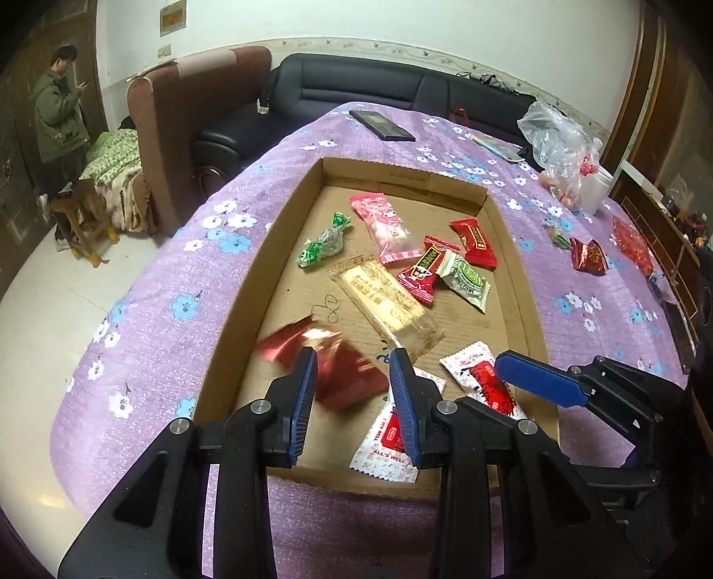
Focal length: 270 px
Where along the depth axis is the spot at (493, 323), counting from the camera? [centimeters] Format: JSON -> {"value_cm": 21.0}
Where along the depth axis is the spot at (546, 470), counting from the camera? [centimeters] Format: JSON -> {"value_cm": 4.7}
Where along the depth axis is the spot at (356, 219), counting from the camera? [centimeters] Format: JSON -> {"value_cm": 27.2}
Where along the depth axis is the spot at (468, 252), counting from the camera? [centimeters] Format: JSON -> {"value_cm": 24.5}
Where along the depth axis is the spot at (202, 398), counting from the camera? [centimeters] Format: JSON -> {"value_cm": 11.8}
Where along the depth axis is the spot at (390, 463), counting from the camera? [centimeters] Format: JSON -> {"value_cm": 13.2}
